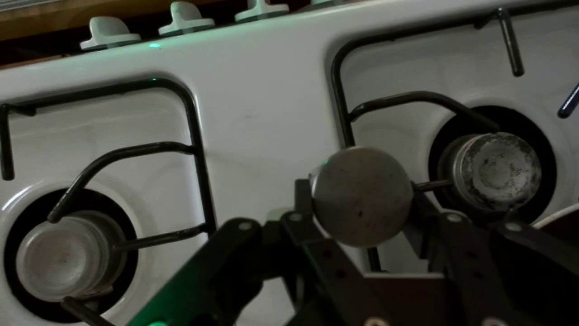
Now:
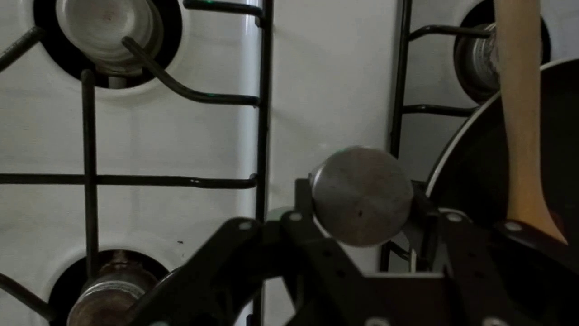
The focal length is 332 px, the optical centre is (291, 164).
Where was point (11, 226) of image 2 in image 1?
out of view
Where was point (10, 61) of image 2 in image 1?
out of view
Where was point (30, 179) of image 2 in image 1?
out of view
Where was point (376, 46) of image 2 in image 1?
hidden
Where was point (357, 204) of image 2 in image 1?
moved
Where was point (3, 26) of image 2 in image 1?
out of view
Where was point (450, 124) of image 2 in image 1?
hidden
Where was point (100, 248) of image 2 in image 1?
out of view
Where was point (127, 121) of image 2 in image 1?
out of view
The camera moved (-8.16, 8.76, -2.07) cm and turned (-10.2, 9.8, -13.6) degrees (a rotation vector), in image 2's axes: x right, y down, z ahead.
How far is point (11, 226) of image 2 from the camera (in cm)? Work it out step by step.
Same point in image 1: out of view, so can't triangulate
Depth ~ 25.4 cm
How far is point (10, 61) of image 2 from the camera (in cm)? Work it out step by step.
Same point in image 1: out of view, so can't triangulate
Depth ~ 19.7 cm
